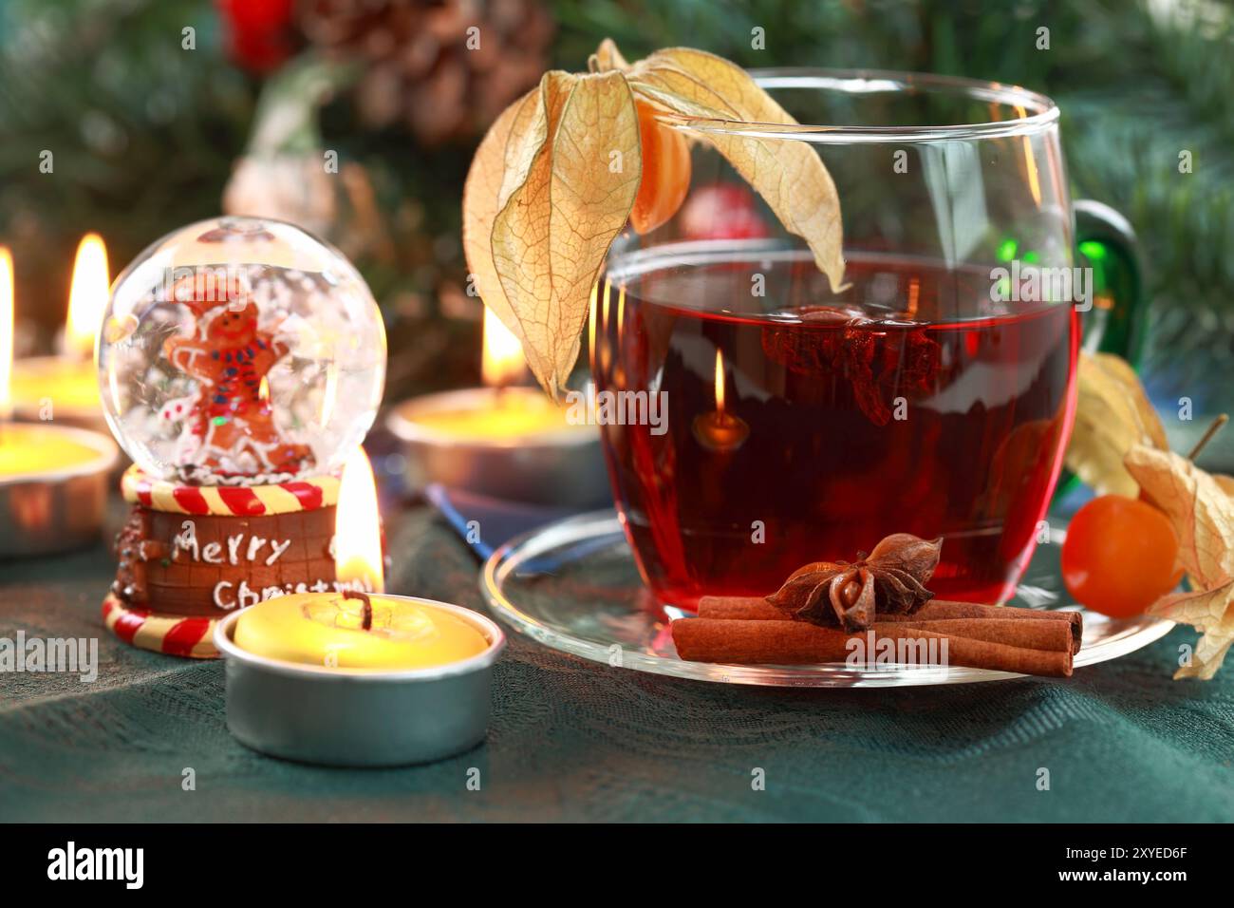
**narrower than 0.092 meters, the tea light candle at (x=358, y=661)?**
yes

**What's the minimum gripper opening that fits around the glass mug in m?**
0.094

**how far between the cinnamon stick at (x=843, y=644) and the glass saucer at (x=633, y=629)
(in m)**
0.044

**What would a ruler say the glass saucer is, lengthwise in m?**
0.118

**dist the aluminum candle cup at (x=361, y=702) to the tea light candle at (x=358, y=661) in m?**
0.008

